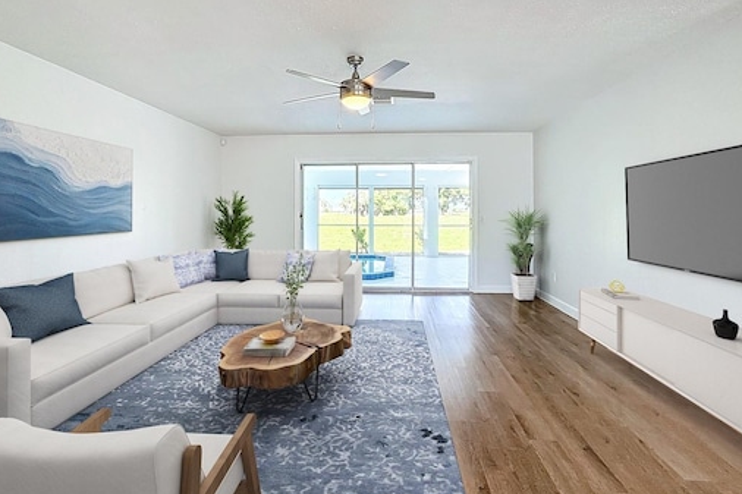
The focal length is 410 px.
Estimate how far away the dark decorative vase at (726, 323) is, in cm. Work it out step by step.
Opposite edges: (725, 308), (725, 339)
Physical size ≈ 18.3 cm
Apparent size = 339 − 308 = 31 px
Distance = focal length × physical size / apparent size = 410 × 18.3 / 31 = 242.0 cm
